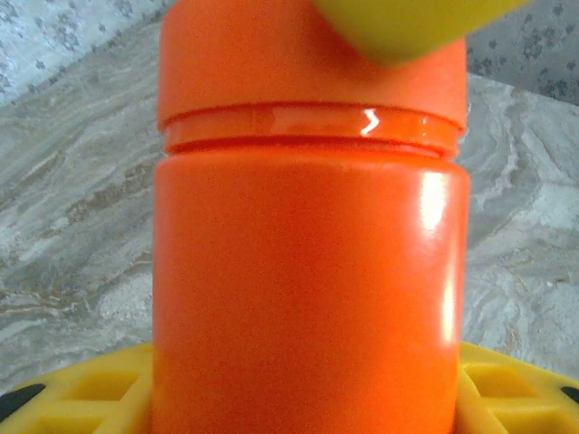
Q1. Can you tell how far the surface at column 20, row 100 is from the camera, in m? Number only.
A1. 0.466

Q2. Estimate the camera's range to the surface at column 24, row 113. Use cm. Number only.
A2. 45.2

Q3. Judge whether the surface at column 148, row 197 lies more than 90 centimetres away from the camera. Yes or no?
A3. no

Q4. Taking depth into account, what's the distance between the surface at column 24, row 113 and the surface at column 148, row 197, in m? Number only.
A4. 0.233

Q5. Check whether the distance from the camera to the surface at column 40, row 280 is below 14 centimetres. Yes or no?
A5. no

